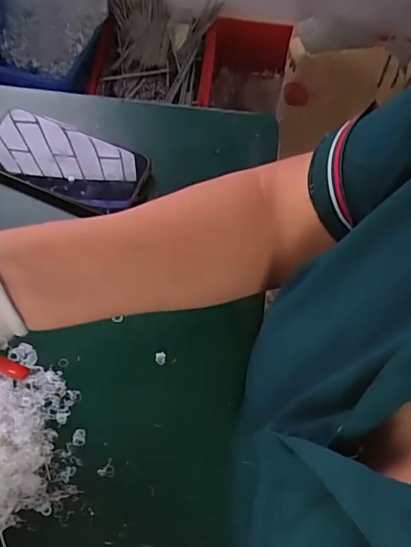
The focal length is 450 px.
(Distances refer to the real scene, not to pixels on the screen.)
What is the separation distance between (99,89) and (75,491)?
1.22 metres

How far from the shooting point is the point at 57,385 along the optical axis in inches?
14.35

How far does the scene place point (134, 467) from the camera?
341 millimetres

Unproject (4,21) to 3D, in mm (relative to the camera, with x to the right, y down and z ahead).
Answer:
(-493, -570, 1217)

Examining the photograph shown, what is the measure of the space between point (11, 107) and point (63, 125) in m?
0.06

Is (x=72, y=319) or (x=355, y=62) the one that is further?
(x=355, y=62)

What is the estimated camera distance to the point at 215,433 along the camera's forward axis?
1.180 feet

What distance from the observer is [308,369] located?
225 millimetres

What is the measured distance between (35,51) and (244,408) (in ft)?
4.07

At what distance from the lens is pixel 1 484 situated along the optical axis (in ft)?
1.00

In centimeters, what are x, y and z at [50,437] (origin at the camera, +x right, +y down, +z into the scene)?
(-13.1, 13.8, 34.1)

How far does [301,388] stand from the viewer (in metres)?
0.22

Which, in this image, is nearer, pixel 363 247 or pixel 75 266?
pixel 363 247

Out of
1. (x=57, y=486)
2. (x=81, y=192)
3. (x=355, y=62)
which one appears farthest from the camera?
(x=355, y=62)

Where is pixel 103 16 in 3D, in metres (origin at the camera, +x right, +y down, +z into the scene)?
(-0.274, -0.613, 1.320)

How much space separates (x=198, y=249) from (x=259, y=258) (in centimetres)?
4.6

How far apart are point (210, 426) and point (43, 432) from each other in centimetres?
14.2

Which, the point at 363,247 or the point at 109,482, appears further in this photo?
the point at 109,482

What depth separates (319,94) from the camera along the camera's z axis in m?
0.89

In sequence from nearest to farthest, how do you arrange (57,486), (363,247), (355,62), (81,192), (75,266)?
(363,247) < (75,266) < (57,486) < (81,192) < (355,62)

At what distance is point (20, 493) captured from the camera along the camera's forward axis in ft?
1.01

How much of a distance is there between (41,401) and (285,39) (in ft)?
4.92

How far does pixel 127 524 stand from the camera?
12.51 inches
